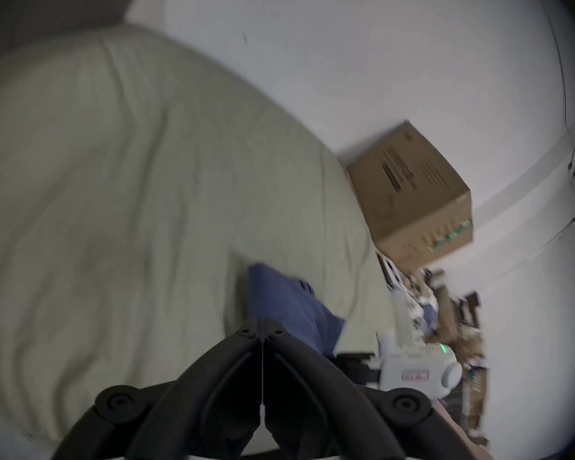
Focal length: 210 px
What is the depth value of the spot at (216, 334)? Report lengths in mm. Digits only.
209
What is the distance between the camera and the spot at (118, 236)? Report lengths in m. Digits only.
0.172
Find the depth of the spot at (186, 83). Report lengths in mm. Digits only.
401
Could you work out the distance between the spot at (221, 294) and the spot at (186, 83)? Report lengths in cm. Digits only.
51.5
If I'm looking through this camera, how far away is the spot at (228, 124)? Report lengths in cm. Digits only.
44.1
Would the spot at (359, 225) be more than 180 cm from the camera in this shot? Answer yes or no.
no
